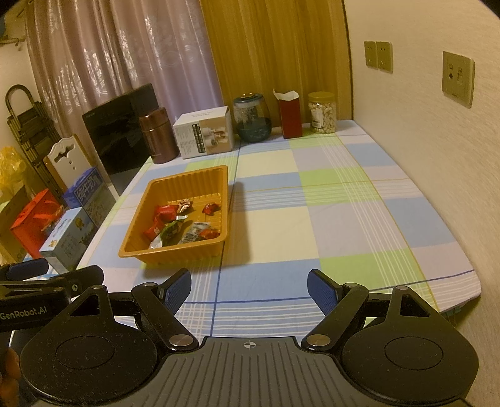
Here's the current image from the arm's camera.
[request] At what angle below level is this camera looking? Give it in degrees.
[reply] 37
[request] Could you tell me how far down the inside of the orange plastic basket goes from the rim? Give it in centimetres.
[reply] 6
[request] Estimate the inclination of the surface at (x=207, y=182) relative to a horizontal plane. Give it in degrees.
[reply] 76
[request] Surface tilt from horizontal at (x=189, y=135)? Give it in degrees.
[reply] 88
